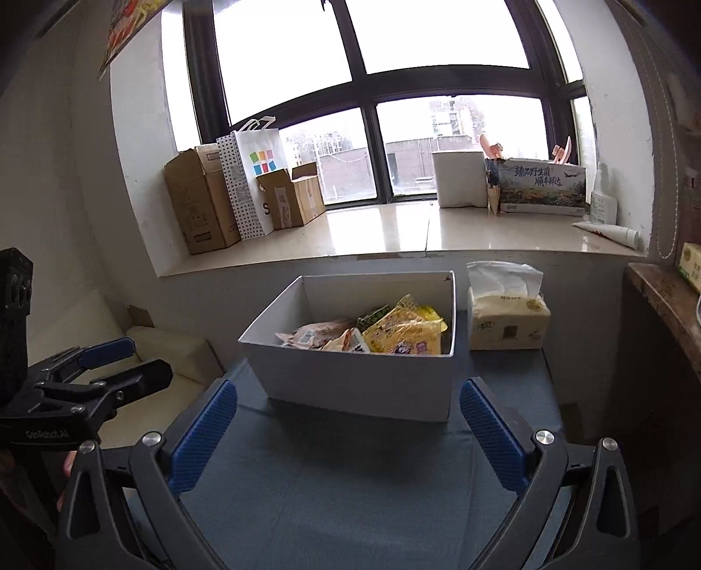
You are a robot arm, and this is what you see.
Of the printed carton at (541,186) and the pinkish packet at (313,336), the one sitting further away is the printed carton.
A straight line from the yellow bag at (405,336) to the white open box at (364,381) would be 8.4 centimetres long.
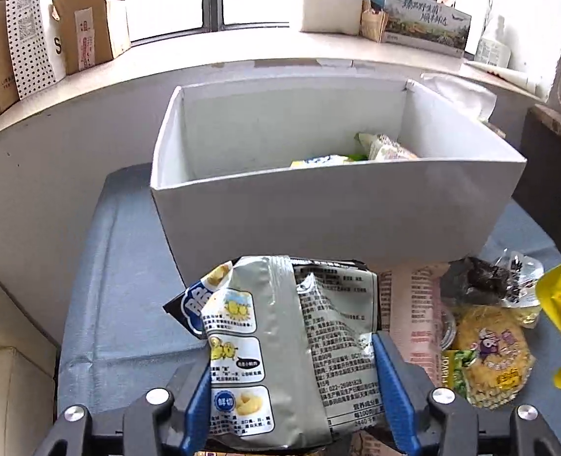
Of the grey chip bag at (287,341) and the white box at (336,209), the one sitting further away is the white box.
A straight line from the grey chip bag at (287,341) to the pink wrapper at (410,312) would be 10.3 centimetres long.
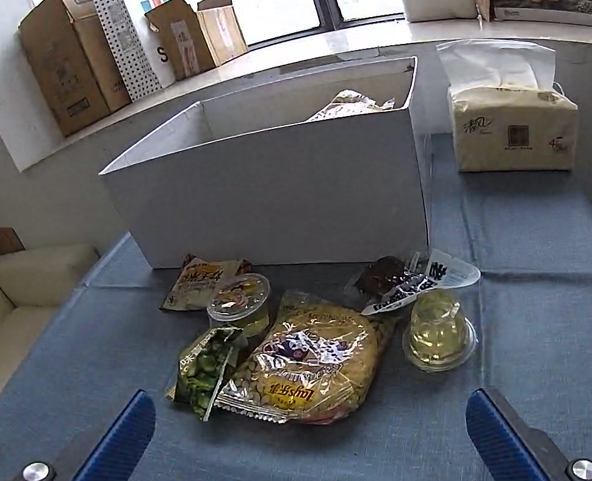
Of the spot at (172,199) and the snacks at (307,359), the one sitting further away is the spot at (172,199).
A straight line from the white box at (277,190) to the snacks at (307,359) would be 12.6 centimetres long.
